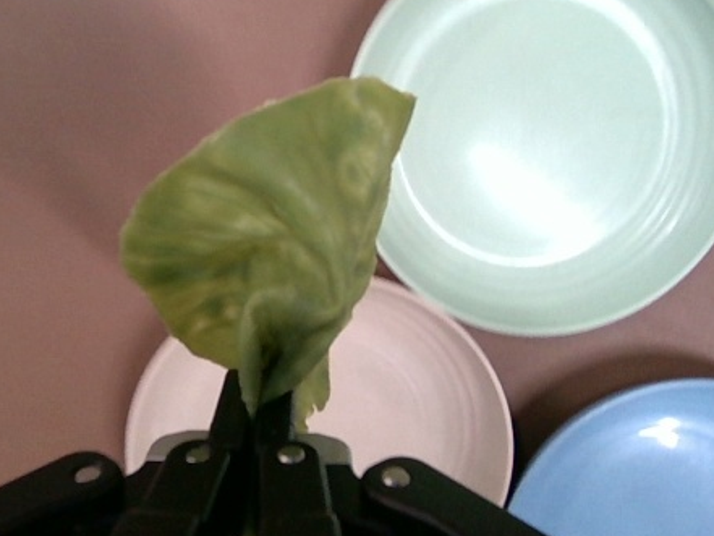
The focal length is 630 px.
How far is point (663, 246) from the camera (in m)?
0.329
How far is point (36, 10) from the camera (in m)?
0.313
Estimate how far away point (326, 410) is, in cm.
33.6
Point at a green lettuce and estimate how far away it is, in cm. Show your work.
Location: (250, 240)
Edges: (208, 359), (306, 91)
Span in the image = √((306 - 208)² + (359 - 91)²) = 285 px
Actual span ≈ 6.4 cm
Distance from the camera = focal length · actual span / span in the image = 630 · 6.4 / 285 = 14.1 cm
